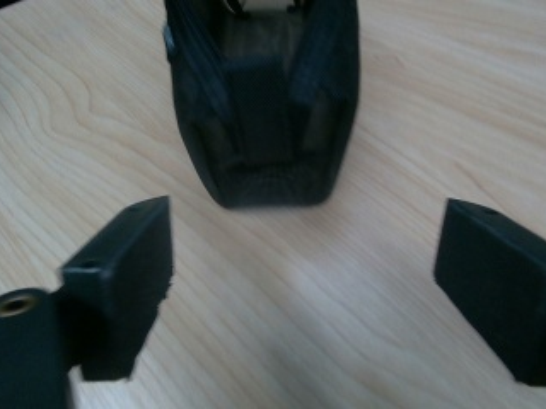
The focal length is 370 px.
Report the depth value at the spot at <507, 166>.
approx. 187mm
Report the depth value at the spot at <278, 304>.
approx. 150mm
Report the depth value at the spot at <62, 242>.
approx. 174mm
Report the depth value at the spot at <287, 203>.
approx. 174mm
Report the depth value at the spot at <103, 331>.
approx. 67mm
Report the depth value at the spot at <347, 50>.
approx. 141mm
